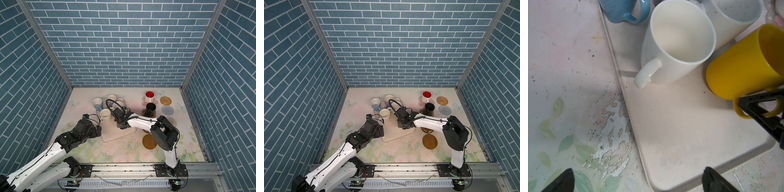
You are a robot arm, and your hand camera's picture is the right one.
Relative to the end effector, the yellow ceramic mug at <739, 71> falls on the right.
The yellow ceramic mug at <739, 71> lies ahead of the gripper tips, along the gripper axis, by 4.7 inches.
